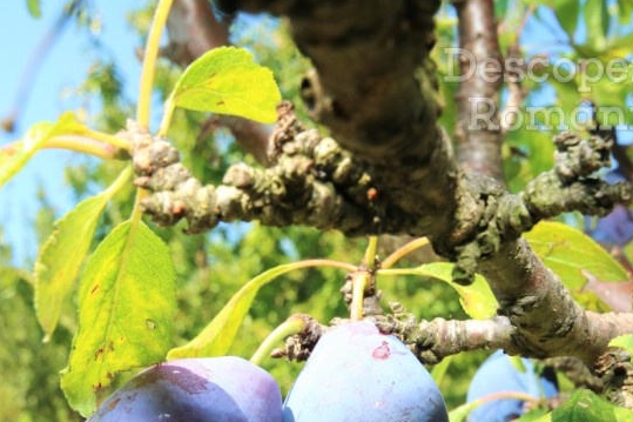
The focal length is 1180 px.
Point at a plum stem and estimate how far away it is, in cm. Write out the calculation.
Location: (363, 279)
Endpoints: (354, 321), (375, 235)
Size in pixels = sqrt((375 - 354)^2 + (321 - 235)^2) = 89 px
True size: about 1.7 cm
Depth = focal length * true size / size in pixels = 1180 * 1.7 / 89 = 22.5 cm
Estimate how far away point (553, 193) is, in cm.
17.5
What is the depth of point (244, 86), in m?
0.221
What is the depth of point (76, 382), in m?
0.218
